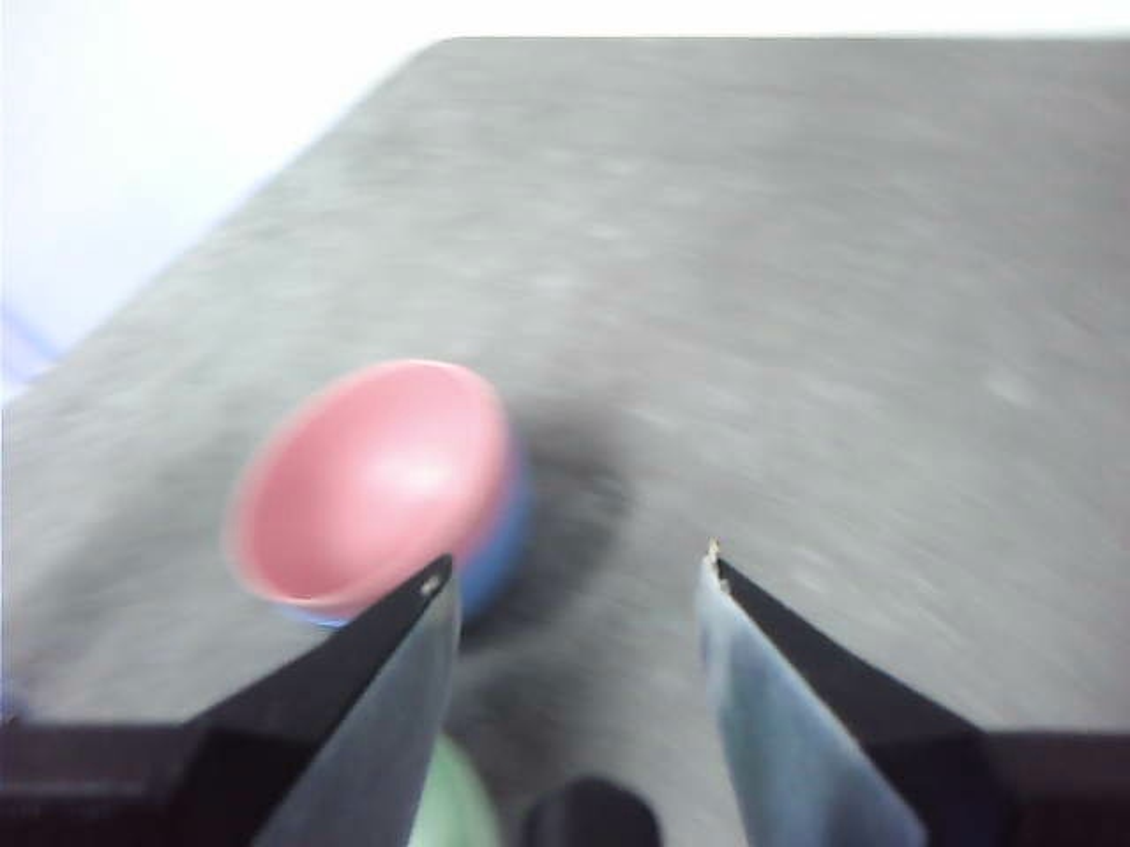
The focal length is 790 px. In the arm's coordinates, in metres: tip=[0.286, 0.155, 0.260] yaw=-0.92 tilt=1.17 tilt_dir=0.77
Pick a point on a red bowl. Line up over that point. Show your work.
Red bowl: pixel (375, 482)
Going straight down, the gripper lands: below the picture
Error right in the picture ≈ -0.177 m
Error up in the picture ≈ 0.226 m
Picture right, in the arm's axes = (cos(yaw), sin(yaw)) = (cos(-0.92), sin(-0.92)) = (0.606, -0.796)
Picture up, in the arm's axes = (-sin(yaw), cos(yaw)) = (0.796, 0.606)
Move = error right × picture right + error up × picture up = -0.177 × (0.606, -0.796) + 0.226 × (0.796, 0.606) = (0.073, 0.278) m
Goal = tip + move = (0.286, 0.155) + (0.073, 0.278) = (0.359, 0.433) m
Length of the move = √(0.073² + 0.278²) = 0.287 m
Lined up to begin with (within 0.02 m)? 0.287 ≥ 0.02, so no
